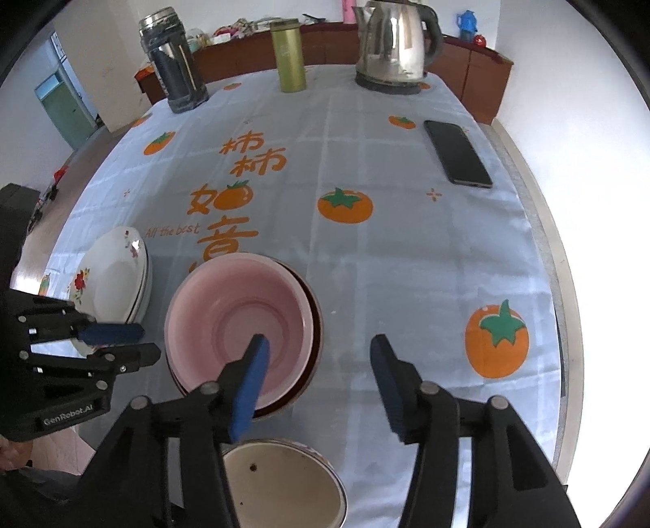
pixel column 342, row 74 z-depth - 0.478 metres
distance camera to the black phone at column 457, row 152 - 0.305 metres
the pink bowl at column 240, row 321 camera range - 0.217 metres
farther-by pixel column 343, row 233 vs the cream bowl at column 280, row 483 - 0.099 metres
depth margin pixel column 499, row 171 over pixel column 520, row 292 - 0.079 metres
